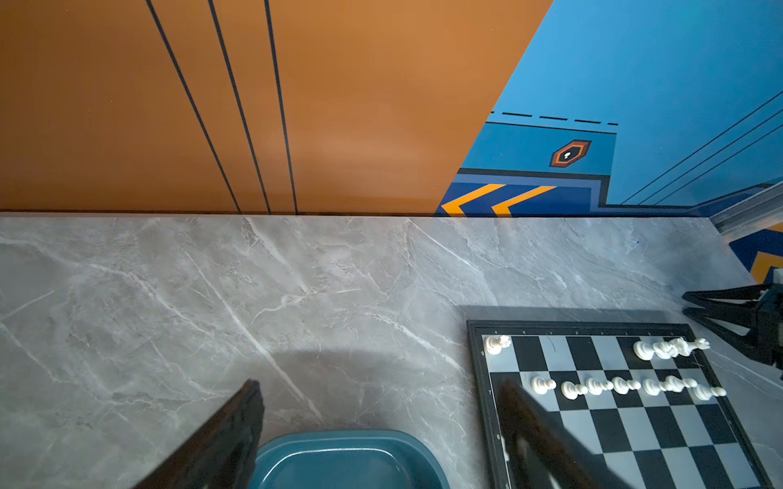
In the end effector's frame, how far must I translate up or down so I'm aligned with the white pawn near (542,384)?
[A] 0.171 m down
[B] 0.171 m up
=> [A]
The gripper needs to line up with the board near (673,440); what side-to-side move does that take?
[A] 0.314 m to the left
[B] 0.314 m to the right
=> [B]
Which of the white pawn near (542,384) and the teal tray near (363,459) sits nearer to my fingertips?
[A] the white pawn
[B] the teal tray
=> [B]
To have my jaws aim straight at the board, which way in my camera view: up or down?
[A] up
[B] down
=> [B]
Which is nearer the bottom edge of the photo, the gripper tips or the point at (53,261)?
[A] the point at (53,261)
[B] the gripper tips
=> [B]
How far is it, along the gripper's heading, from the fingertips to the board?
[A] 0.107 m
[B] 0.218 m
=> [A]
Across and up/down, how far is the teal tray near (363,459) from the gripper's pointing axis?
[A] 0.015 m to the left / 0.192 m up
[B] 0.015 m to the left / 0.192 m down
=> [B]
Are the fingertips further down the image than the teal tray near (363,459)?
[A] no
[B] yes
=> [A]
